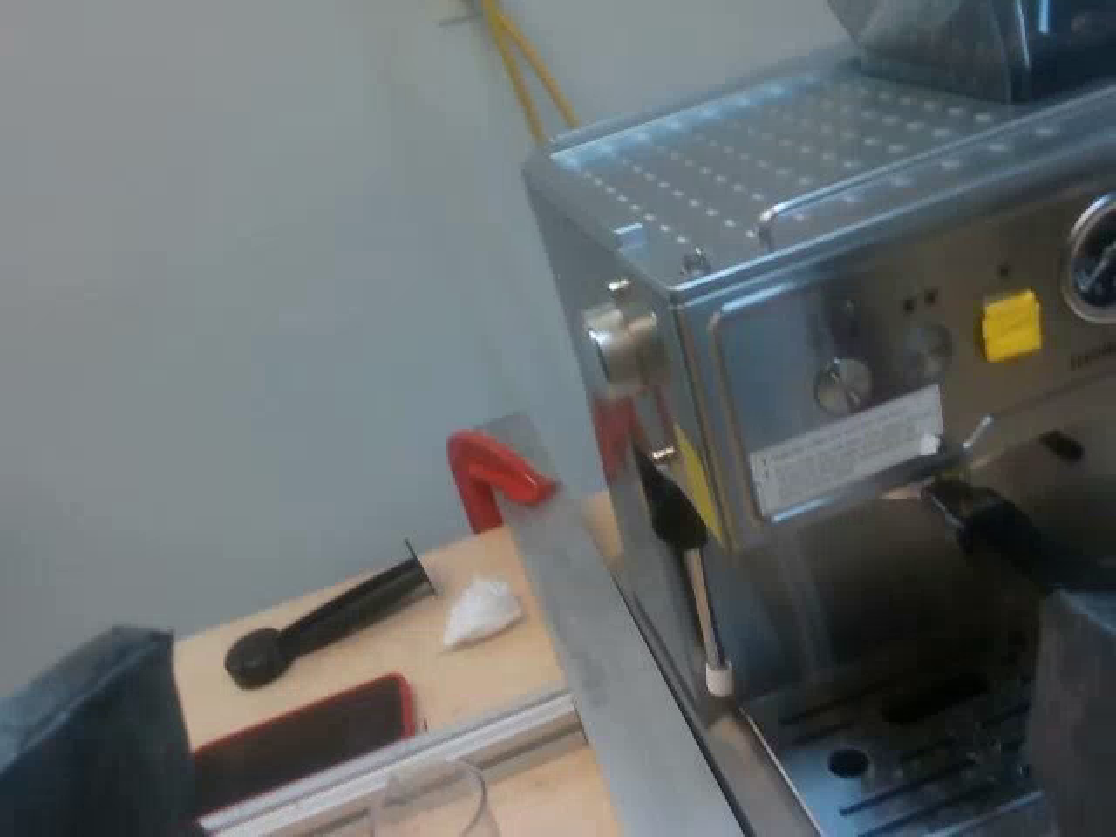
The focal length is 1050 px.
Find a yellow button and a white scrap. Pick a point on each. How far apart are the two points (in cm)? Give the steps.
Yellow button: pixel (1012, 325), depth ≈ 34.8 cm
White scrap: pixel (480, 611), depth ≈ 72.6 cm
Offset in the image plane ≈ 25.7 cm
Depth offset = 72.6 - 34.8 = 37.8 cm
Distance = √(offset in the image plane² + depth offset²) = √(25.7² + 37.8²) = 45.7 cm
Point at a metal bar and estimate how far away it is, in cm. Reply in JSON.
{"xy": [567, 593], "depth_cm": 67.5}
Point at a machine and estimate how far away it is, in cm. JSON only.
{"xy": [837, 314], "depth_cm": 33.4}
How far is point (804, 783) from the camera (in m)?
0.486
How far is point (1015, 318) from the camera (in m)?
0.347
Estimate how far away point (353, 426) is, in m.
1.163
